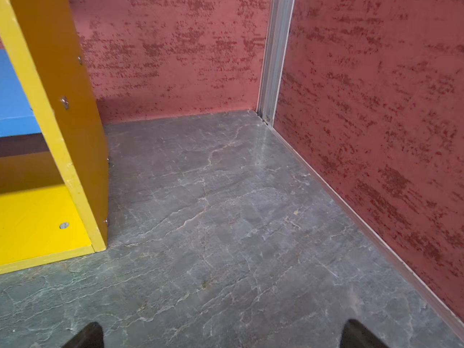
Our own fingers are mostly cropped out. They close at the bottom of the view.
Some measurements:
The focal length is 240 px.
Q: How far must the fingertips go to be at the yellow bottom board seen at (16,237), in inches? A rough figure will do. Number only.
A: 11
